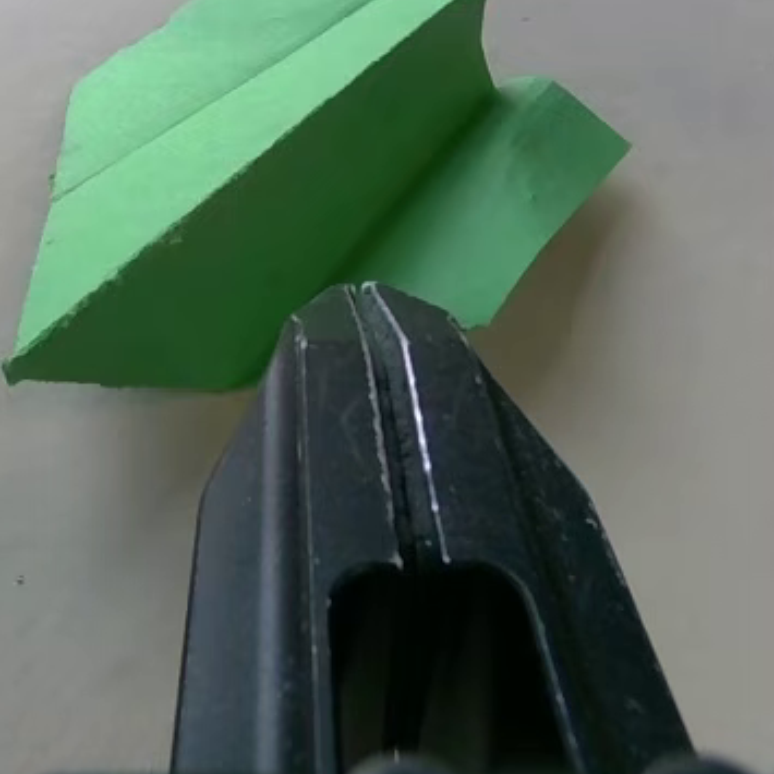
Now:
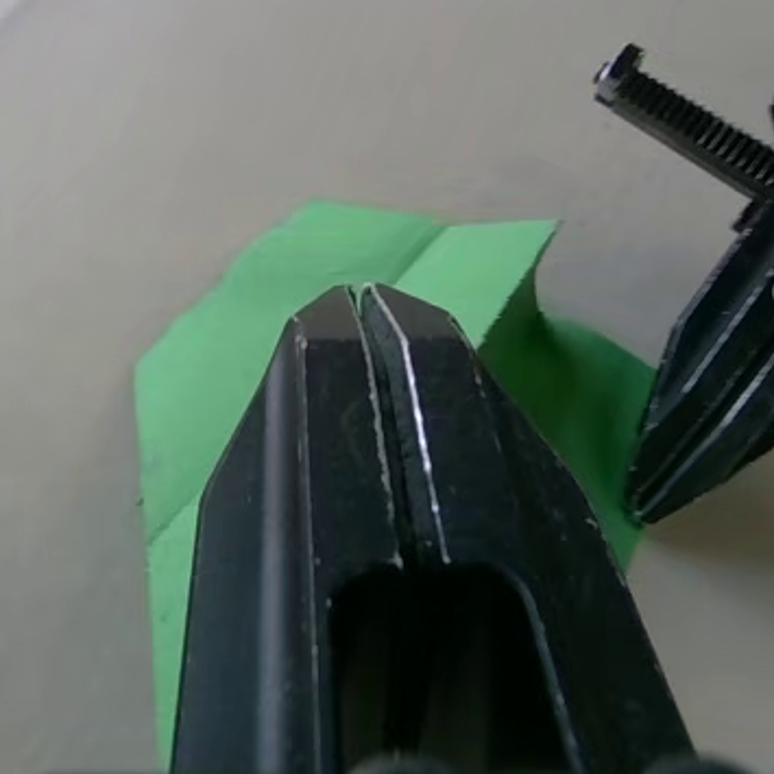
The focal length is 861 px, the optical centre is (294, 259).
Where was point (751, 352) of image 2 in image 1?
moved
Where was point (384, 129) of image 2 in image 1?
out of view
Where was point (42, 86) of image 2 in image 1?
out of view
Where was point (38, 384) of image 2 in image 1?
out of view
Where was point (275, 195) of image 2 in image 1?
out of view
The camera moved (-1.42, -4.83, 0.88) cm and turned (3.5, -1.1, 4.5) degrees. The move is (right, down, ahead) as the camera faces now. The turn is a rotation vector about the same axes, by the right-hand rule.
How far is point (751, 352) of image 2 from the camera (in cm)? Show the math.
In image 1: it moved, so can't triangulate
Estimated depth ~ 17.8 cm
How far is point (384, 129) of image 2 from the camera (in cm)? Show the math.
In image 1: out of view, so can't triangulate
Estimated depth ~ 25.0 cm
